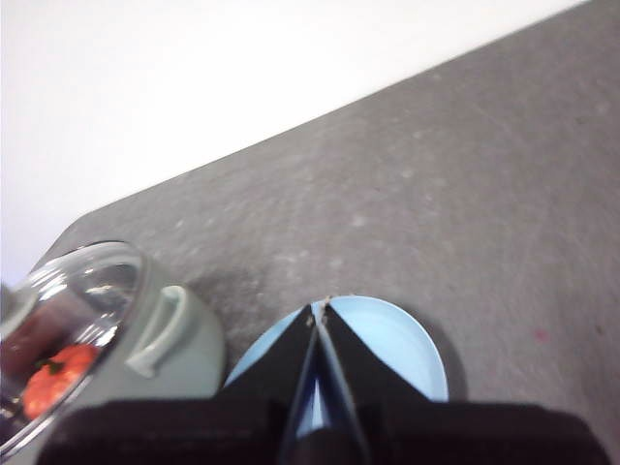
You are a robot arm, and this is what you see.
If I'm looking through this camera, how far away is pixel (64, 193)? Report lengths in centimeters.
It's 101.0 cm away.
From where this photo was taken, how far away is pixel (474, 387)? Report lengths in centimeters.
About 31.1 cm from the camera.
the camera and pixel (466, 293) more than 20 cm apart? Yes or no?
Yes.
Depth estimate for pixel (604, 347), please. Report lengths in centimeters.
Close to 28.8 cm.
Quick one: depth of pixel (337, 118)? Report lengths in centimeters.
It's about 75.4 cm away.
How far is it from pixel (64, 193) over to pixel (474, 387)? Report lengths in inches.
approx 39.5 in
